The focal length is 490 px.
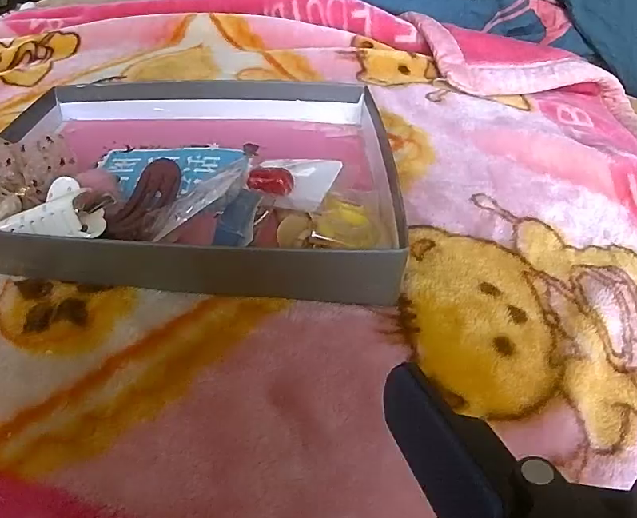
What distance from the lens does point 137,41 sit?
0.60m

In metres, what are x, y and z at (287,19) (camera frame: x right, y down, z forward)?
(-0.027, -0.307, 0.583)

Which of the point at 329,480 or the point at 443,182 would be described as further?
the point at 443,182

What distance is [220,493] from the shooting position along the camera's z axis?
182 mm

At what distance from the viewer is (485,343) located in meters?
0.25

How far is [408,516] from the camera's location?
17.8cm

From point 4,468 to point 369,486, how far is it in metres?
0.16

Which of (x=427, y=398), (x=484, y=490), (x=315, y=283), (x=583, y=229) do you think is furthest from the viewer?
(x=583, y=229)

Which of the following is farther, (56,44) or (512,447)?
(56,44)

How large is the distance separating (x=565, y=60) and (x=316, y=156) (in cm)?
37.5

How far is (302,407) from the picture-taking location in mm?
218

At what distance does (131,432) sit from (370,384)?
0.371 feet

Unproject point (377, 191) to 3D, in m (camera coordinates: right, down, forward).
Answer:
(0.043, -0.047, 0.345)

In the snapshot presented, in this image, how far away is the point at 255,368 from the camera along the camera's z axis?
23.4 centimetres

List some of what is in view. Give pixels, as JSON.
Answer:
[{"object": "clear packet", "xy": [270, 182]}, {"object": "blue card", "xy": [202, 164]}]

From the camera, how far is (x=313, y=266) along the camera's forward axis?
0.840 ft

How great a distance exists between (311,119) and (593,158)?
26.4 centimetres

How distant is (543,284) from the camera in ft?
0.94
